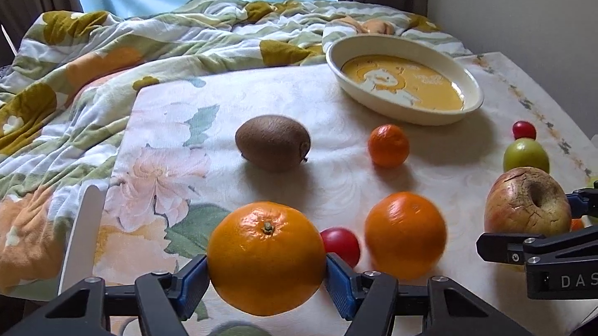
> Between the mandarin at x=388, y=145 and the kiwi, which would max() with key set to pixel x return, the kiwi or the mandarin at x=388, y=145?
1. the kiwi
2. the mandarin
2
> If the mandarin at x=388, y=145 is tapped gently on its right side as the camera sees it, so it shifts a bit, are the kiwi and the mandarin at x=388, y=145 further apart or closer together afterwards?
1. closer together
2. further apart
1
